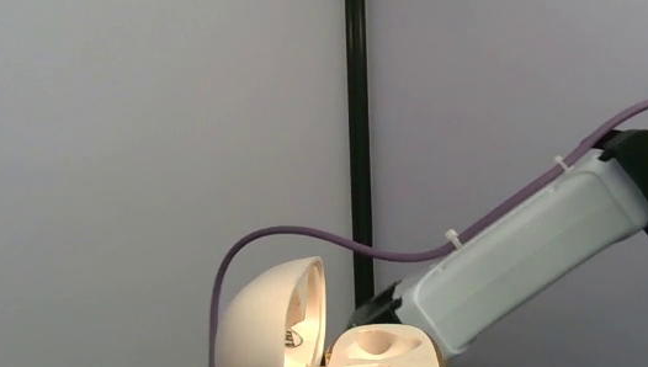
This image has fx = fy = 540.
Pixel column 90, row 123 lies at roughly sixty-seven centimetres from the camera.
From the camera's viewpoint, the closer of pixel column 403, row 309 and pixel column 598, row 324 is pixel column 403, row 309.
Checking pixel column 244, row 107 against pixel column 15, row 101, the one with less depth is pixel column 15, row 101.
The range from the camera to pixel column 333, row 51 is ninety-seven centimetres.
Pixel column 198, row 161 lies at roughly seventy-eight centimetres from the camera.
